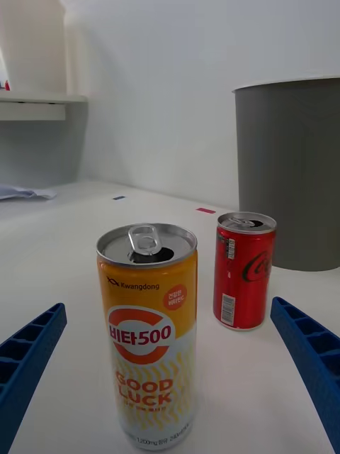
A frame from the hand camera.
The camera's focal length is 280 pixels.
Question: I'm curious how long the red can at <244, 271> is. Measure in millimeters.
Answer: 113 millimetres.

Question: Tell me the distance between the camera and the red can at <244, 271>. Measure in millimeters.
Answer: 241 millimetres.

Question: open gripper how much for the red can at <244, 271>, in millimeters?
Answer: 49 millimetres.

